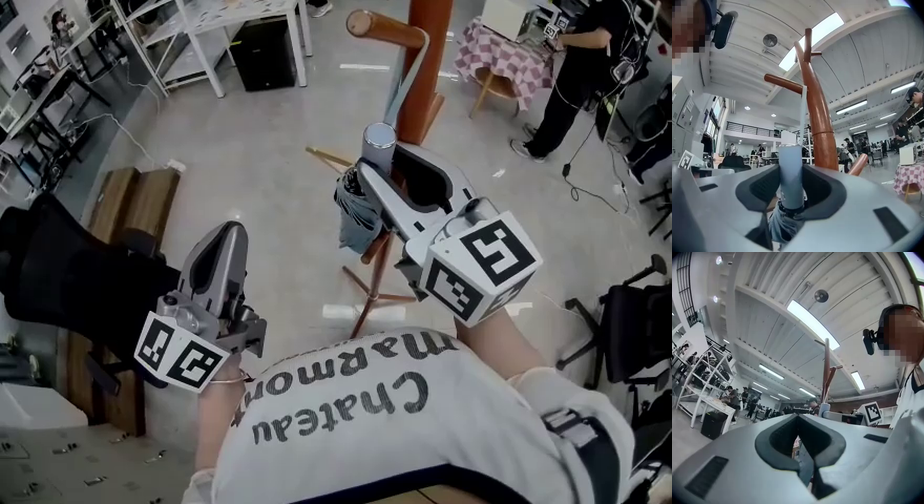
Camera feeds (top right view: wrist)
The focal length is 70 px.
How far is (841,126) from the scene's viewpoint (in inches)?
180.96

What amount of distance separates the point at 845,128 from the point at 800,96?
387.0 centimetres

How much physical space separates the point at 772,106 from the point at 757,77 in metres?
1.097

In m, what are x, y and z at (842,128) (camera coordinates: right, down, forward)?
(2.923, 0.134, 4.633)

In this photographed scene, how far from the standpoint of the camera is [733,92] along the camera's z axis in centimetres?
159.6

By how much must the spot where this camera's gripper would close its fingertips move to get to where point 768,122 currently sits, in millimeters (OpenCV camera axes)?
(-2390, -363, 5630)

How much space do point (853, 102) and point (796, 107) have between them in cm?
231.6

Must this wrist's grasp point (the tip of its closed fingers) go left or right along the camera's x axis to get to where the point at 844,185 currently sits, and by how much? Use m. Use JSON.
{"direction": "right", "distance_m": 0.058}

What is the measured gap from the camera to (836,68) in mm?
1434

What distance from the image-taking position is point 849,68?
140.0 centimetres

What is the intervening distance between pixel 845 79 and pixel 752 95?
107.52 inches

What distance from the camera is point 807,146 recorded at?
256.1cm

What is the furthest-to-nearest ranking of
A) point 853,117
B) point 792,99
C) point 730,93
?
point 853,117 > point 792,99 > point 730,93

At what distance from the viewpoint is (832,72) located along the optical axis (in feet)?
5.109

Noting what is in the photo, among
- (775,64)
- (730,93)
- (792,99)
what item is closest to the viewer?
(775,64)

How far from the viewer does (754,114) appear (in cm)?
513.4

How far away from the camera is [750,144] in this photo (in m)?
5.141

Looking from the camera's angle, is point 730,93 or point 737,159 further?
point 730,93

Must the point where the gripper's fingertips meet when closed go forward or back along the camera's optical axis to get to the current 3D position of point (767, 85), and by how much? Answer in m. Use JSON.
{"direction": "forward", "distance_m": 1.707}

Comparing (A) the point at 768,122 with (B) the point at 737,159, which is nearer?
(B) the point at 737,159

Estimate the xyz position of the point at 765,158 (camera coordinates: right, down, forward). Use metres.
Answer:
(-1.357, 1.362, 2.790)

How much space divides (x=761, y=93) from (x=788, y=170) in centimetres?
251.1

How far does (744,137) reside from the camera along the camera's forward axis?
4770mm

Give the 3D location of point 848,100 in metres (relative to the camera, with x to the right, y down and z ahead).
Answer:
(1.776, -0.868, 2.326)

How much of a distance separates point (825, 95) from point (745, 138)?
5.820 m

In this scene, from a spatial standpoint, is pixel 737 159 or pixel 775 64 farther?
pixel 775 64

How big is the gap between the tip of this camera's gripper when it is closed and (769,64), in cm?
190.5
